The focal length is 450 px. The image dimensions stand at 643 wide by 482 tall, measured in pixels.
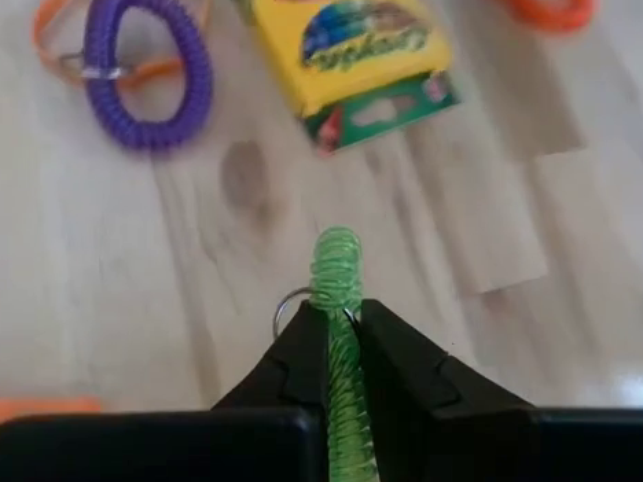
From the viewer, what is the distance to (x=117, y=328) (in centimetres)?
13.5

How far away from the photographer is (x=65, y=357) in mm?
129

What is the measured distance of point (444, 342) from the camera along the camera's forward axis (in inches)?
6.37

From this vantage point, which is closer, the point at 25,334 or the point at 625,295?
the point at 25,334

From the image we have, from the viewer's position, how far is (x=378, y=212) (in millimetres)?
169

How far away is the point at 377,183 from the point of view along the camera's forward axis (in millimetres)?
172

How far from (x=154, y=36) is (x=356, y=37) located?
78 mm

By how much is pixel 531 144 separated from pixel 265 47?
12.1 cm

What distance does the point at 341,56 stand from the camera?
0.171 m

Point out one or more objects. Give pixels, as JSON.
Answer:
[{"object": "green coiled band", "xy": [338, 287]}]

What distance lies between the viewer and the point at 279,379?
66 mm

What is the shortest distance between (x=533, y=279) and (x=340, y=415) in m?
0.123

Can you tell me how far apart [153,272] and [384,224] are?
3.32 inches

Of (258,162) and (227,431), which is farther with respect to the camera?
(258,162)

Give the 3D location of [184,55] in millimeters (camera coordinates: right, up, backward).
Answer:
(-48, 65, -152)

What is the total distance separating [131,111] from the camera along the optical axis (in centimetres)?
15.3

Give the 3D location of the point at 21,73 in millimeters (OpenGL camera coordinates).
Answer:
(-104, 58, -148)
